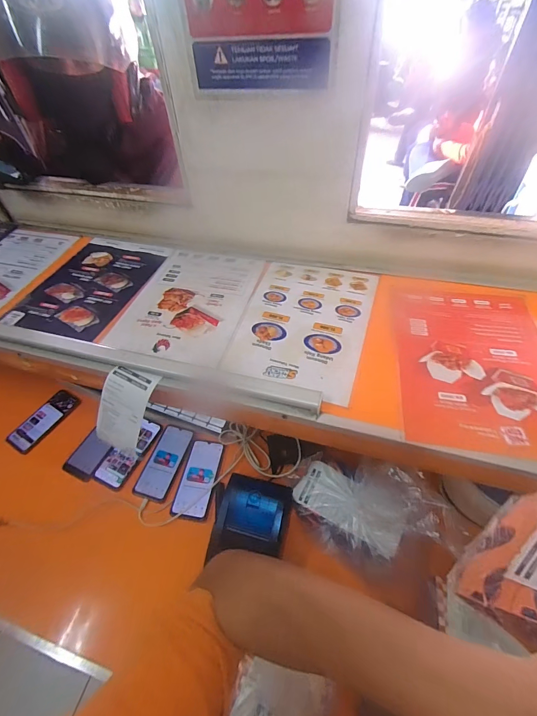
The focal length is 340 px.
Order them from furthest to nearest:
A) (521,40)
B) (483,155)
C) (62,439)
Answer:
(483,155), (521,40), (62,439)

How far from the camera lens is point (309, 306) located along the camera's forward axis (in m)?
0.58

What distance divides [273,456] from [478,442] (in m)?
0.41

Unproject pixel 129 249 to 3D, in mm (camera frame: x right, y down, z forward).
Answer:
(-309, -242, 731)

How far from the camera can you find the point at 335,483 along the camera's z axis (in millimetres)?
628

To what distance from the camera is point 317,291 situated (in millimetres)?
606

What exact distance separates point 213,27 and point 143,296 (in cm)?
42.5

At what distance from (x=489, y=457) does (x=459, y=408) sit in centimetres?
6.9

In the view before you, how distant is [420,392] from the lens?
466mm

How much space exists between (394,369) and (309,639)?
336 mm

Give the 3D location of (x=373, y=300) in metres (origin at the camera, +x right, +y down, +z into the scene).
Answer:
(0.182, -0.102, 0.583)

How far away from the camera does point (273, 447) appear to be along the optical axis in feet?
2.41

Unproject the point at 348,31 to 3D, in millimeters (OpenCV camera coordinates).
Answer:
(104, -426, 417)

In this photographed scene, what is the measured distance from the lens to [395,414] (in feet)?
1.47

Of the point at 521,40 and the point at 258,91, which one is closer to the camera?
the point at 258,91

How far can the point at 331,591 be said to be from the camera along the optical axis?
0.27 m

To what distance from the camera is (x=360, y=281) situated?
61.6 cm

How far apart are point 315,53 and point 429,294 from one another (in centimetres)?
40.1

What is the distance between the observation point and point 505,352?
501 mm

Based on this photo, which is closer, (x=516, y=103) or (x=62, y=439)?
(x=62, y=439)

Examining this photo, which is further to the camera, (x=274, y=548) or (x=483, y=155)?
(x=483, y=155)

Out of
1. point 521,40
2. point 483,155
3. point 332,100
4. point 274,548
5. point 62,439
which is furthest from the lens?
point 483,155

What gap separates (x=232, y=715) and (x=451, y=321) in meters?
0.62
